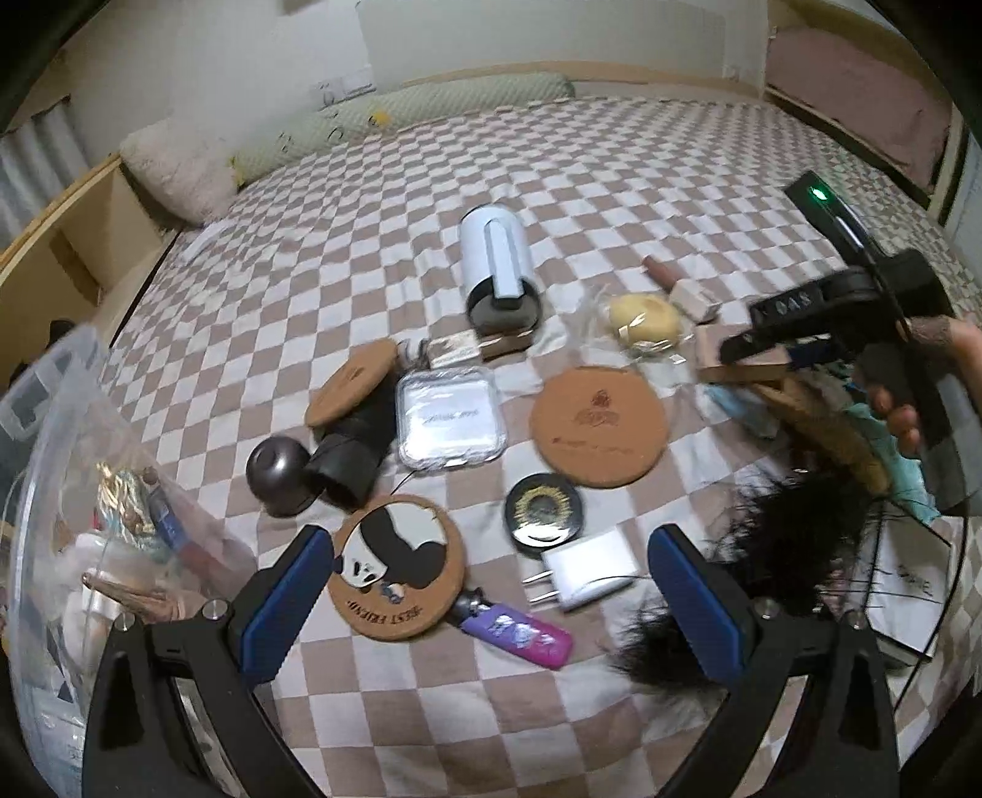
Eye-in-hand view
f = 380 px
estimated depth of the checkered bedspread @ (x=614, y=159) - 48.0cm
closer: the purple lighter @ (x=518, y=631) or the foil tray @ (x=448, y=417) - the purple lighter
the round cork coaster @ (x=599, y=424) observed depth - 25.0cm
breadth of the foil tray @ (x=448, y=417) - 7.6cm
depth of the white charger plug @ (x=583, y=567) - 18.8cm
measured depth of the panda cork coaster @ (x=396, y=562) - 21.4cm
